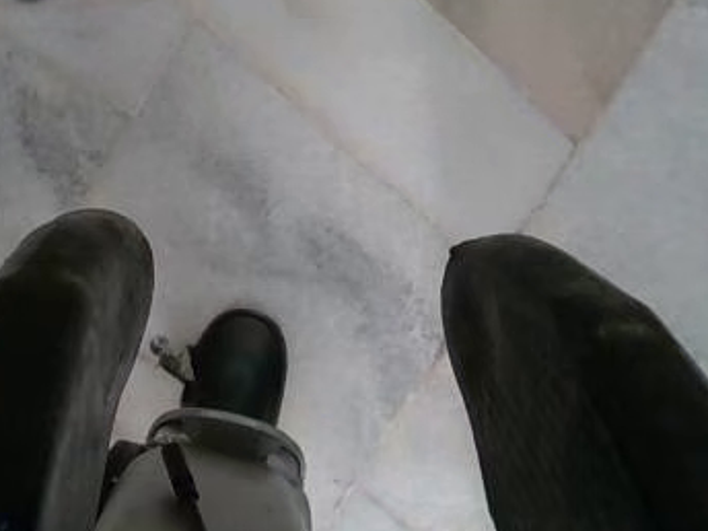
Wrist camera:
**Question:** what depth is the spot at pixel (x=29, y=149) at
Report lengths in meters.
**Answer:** 0.609

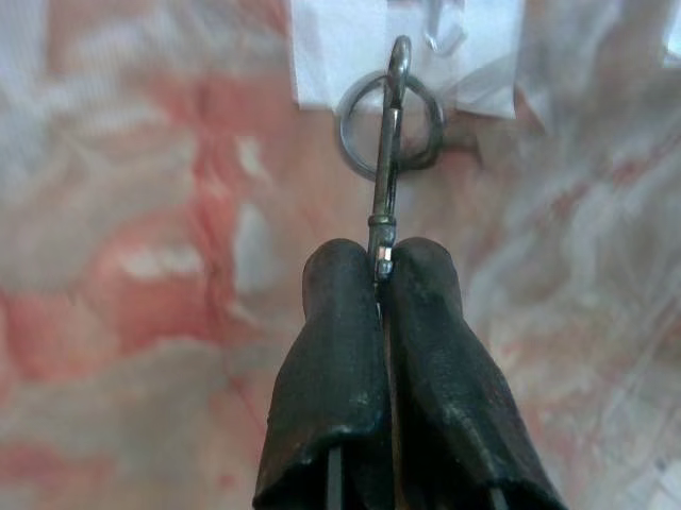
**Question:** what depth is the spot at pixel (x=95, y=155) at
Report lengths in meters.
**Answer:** 0.146

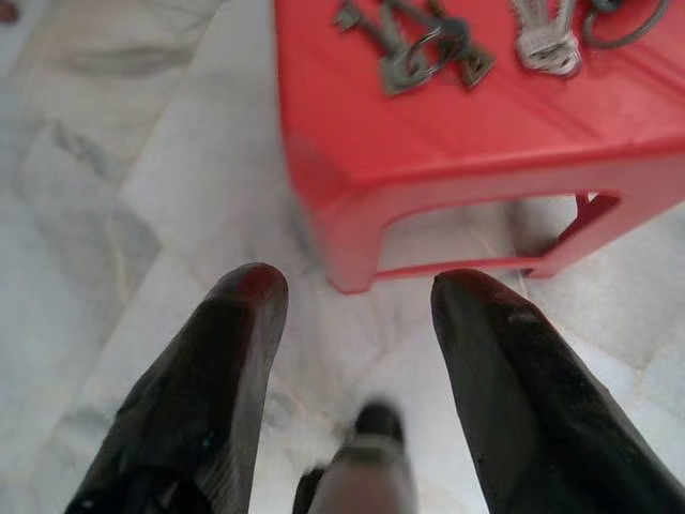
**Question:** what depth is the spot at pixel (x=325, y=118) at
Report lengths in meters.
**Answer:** 0.218

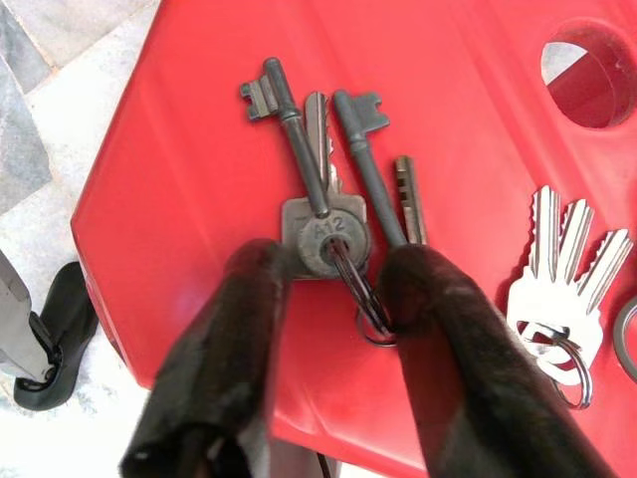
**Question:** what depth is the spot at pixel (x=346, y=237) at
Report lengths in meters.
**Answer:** 0.109

